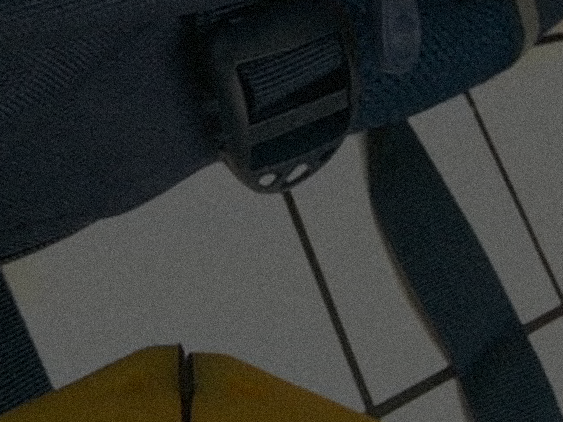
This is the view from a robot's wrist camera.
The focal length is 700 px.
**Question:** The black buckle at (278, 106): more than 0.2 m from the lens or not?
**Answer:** No.

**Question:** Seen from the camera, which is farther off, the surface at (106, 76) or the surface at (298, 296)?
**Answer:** The surface at (298, 296).

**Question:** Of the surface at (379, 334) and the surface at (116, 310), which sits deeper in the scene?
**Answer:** The surface at (379, 334).

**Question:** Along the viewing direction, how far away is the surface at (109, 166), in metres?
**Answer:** ~0.126 m.

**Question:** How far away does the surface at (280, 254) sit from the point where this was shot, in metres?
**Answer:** ~0.207 m.

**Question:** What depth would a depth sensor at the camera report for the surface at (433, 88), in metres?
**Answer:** ~0.176 m.

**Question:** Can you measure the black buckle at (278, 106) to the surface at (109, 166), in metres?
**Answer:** ~0.035 m.

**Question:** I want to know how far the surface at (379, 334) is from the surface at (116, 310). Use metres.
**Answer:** ~0.084 m.

